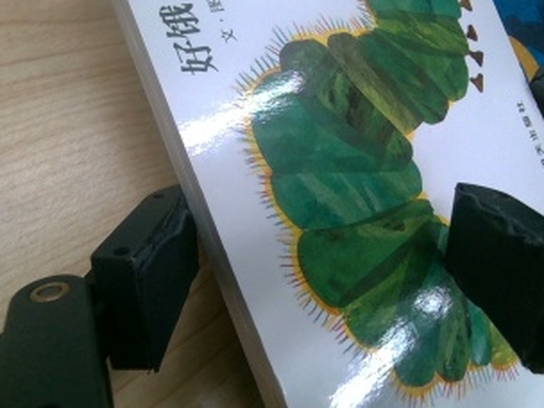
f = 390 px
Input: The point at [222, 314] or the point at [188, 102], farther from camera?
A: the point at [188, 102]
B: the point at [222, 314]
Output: B: the point at [222, 314]
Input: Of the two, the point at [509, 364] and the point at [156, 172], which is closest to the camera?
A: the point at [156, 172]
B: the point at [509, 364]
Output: B: the point at [509, 364]
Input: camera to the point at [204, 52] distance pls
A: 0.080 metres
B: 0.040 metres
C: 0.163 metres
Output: A: 0.080 metres
